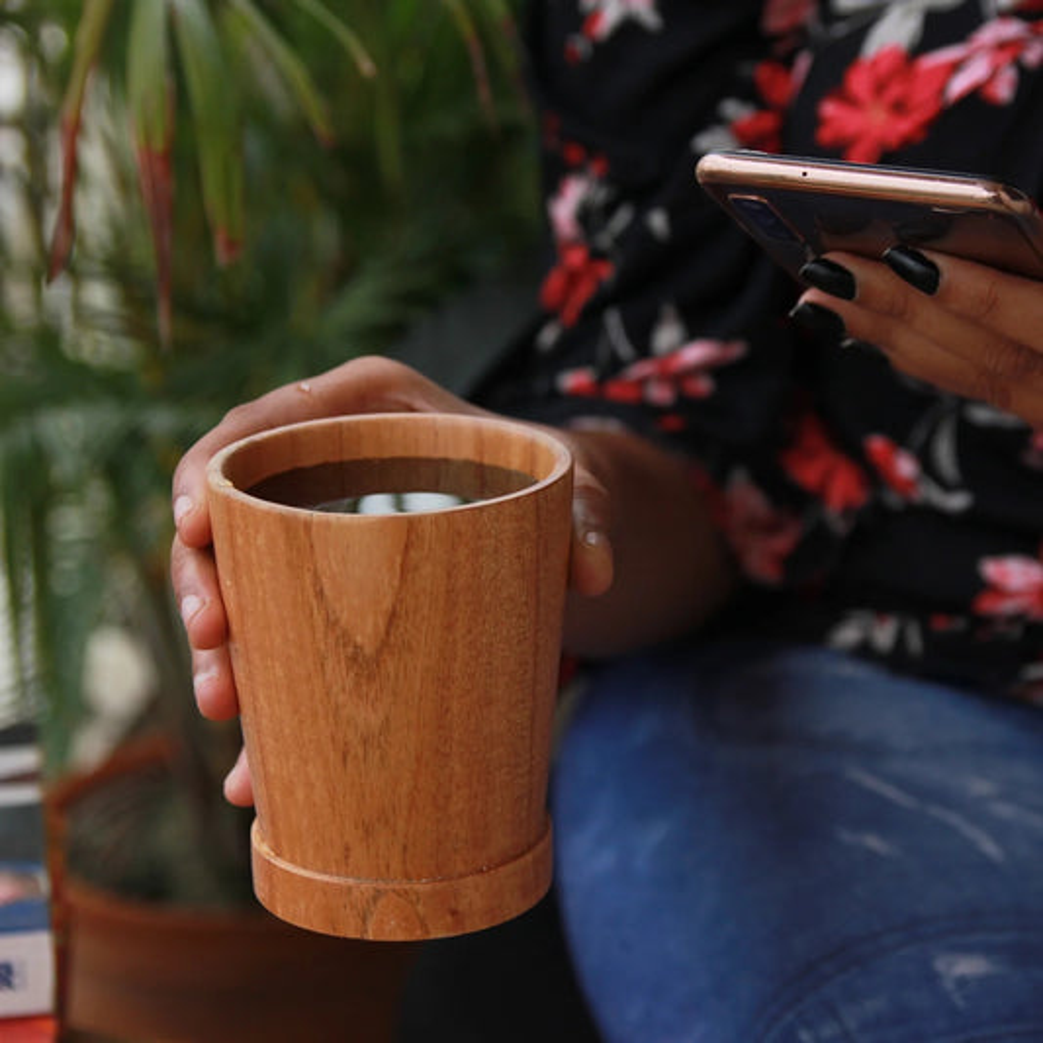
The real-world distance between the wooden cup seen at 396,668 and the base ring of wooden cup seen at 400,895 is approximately 60 millimetres.
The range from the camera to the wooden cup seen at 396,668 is 480 millimetres.
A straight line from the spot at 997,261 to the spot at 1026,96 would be 178 millimetres long.
